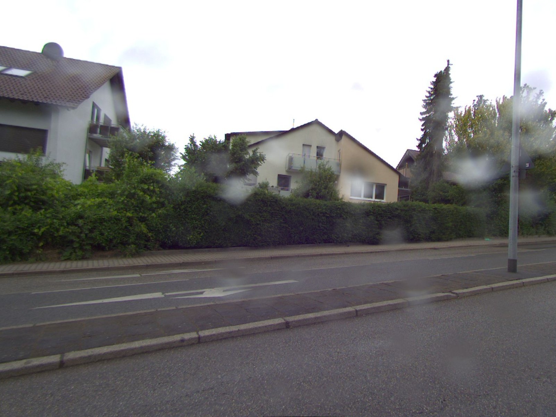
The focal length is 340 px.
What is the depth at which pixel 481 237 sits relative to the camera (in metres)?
22.1

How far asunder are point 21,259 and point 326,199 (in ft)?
40.2

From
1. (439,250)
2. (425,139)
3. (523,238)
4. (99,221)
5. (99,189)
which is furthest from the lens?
(425,139)

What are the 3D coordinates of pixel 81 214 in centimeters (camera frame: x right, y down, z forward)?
(-659, 20, 1206)

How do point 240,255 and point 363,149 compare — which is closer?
point 240,255

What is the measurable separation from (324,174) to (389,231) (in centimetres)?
473

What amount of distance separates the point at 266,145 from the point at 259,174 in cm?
247

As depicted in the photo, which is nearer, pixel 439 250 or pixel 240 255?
pixel 240 255

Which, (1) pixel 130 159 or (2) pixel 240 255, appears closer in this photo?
(2) pixel 240 255

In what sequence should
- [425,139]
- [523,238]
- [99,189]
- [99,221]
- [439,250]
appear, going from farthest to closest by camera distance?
[425,139] → [523,238] → [439,250] → [99,189] → [99,221]

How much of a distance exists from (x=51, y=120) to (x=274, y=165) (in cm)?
1541

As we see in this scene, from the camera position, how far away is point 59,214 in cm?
1186

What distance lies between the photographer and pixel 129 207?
12.8 metres

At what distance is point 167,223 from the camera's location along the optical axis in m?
13.3

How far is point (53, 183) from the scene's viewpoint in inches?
498

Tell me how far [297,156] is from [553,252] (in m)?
18.5

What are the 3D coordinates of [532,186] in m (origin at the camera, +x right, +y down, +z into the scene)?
(20.64, -1.71, 26.32)

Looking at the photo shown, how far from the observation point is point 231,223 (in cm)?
1457

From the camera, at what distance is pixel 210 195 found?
14.2 metres

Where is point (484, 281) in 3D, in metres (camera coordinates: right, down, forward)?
(4.45, 1.51, 7.06)

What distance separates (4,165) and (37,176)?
44.1 inches

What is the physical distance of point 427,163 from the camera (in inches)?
1264

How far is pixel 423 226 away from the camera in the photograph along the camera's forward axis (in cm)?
2005
